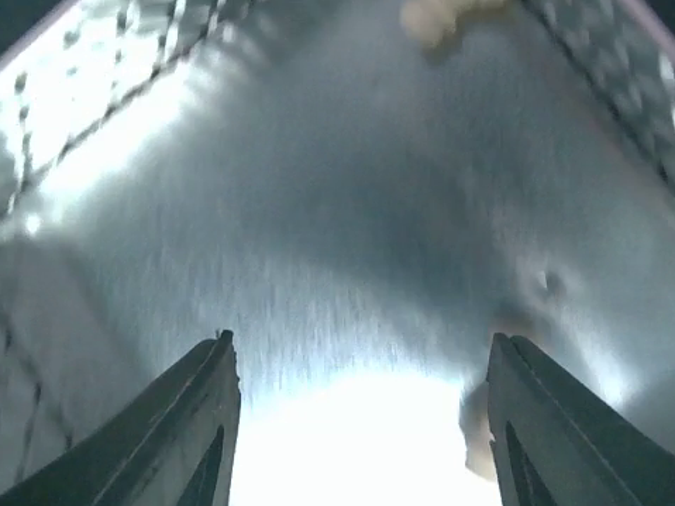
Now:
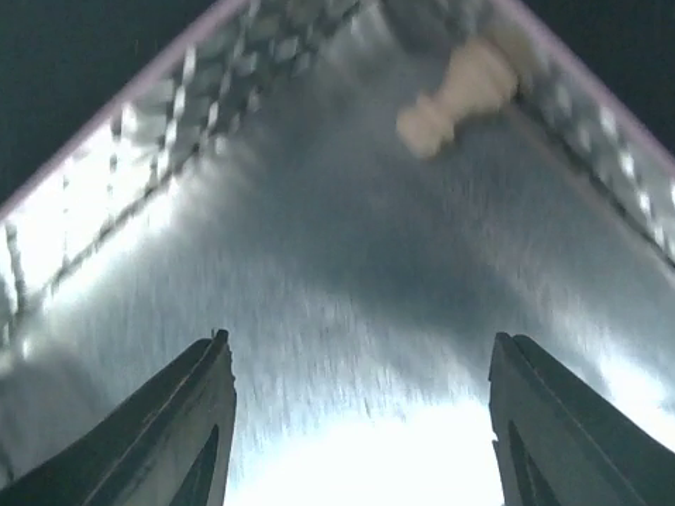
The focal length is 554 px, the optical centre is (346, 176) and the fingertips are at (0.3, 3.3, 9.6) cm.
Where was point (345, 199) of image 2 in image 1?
[344, 95]
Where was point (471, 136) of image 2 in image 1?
[472, 32]
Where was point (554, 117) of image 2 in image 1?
[556, 13]
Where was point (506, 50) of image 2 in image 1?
out of view
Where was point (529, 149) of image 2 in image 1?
[530, 51]
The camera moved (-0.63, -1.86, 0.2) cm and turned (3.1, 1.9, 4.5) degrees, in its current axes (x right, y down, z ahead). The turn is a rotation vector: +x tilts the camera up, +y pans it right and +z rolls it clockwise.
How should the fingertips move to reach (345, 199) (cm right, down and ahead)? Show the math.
Same point in image 1: (344, 95)
Lens distortion: small
With the camera's turn undone = (344, 95) rotated by (-3.1, -1.9, -4.5) degrees = (321, 126)
Parallax in y = 126 - 199 = -73 px
Pixels from centre = 126 - 176 = -50 px
Depth = (focal length * move down - pixels from centre * move ahead) / parallax = (554 * (-1.86) - (-50) * 0.2) / (-73) = (-1030.44 - (-10)) / (-73) = -1020.44 / (-73) = 14.0 cm
Right of the camera = (x - centre x) * depth / focal length = (345 - 346) * 14.0 / 554 = 0.0 cm
Down from the camera = (y - centre y) * depth / focal length = (199 - 176) * 14.0 / 554 = 0.6 cm
From the fingertips = (right, down, depth) - fingertips = (0.0, 0.6, 14.0) - (0.3, 3.3, 9.6) = (-0.3, -2.7, 4.4) cm
If I closed now, would that point be between the fingertips? no
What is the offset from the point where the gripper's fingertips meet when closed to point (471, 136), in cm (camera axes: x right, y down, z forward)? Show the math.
Same point in image 1: (472, 32)
Lens distortion: small
With the camera's turn undone = (472, 32) rotated by (-3.1, -1.9, -4.5) degrees = (441, 56)
Parallax in y = 56 - 136 = -80 px
Pixels from centre = 56 - 176 = -120 px
Depth = (focal length * move down - pixels from centre * move ahead) / parallax = (554 * (-1.86) - (-120) * 0.2) / (-80) = (-1030.44 - (-24)) / (-80) = -1006.44 / (-80) = 12.6 cm
Right of the camera = (x - centre x) * depth / focal length = (471 - 346) * 12.6 / 554 = 2.8 cm
Down from the camera = (y - centre y) * depth / focal length = (136 - 176) * 12.6 / 554 = -0.9 cm
From the fingertips = (right, down, depth) - fingertips = (2.8, -0.9, 12.6) - (0.3, 3.3, 9.6) = (2.5, -4.2, 3.0) cm
If I closed now, would that point be between the fingertips? no
